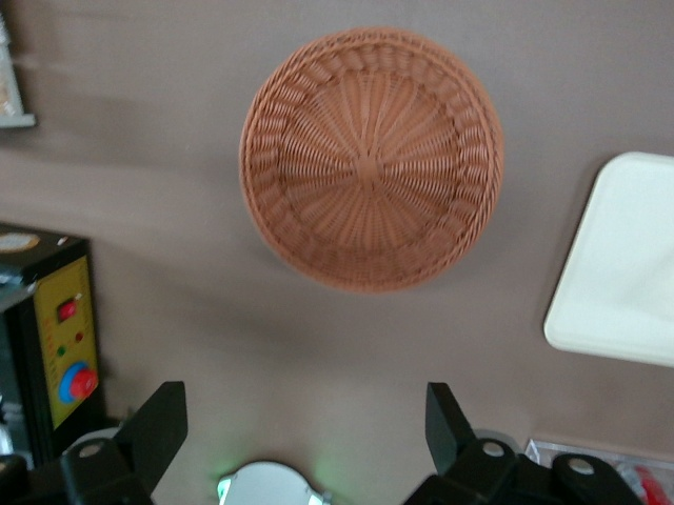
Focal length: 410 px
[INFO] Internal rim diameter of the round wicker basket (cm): 27
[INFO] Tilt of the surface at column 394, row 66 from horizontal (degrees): 59
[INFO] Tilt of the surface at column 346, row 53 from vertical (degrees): 25
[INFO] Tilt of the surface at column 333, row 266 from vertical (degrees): 28
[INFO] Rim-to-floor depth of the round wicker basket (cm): 5
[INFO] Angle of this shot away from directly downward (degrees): 21
